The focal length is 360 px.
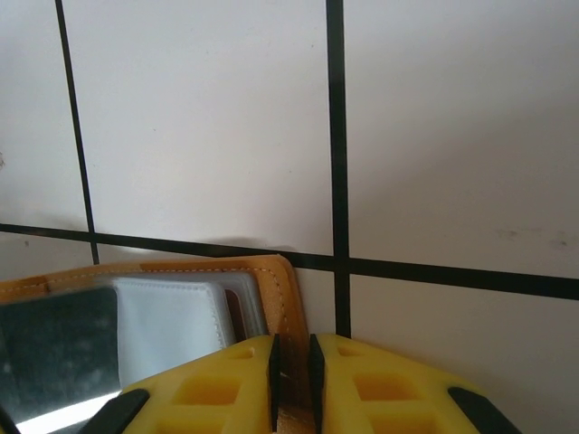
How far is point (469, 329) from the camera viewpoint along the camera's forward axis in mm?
73

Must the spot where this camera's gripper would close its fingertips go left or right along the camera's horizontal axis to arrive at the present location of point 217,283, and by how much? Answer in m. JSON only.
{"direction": "left", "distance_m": 0.020}

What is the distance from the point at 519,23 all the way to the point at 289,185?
54 mm

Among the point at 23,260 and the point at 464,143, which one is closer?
the point at 464,143

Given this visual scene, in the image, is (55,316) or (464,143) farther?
(55,316)

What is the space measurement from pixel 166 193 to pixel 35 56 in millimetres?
80

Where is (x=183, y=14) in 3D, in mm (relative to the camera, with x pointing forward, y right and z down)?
(95, -28, -55)

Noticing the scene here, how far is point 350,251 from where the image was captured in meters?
0.083

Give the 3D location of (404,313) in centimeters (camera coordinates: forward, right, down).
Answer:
(7.9, 2.6, 2.1)

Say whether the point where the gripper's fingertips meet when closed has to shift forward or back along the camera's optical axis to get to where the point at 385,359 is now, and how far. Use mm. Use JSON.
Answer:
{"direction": "back", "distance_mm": 20}

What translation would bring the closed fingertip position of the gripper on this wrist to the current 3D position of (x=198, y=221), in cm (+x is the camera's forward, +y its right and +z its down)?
(1.2, -2.9, -3.4)

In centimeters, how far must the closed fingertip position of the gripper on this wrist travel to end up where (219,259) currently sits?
3.3

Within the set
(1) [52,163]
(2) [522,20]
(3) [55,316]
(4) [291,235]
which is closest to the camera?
(2) [522,20]

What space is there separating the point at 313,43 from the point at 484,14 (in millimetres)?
34

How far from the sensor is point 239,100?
0.091 meters

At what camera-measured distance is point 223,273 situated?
9.7 cm

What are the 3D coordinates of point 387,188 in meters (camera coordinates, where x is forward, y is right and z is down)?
(0.076, 0.021, -0.007)

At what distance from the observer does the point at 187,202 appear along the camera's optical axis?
0.106 meters

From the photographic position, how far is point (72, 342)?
11.5 centimetres

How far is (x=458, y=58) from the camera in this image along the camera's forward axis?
66 millimetres

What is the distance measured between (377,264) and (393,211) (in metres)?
0.013

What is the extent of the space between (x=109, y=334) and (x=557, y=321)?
122mm

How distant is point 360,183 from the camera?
0.260ft

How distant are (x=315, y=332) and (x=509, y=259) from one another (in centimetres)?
4.8

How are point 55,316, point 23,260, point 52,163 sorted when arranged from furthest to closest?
point 23,260 → point 52,163 → point 55,316

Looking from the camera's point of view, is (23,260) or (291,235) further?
(23,260)

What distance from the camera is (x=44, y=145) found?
0.139m
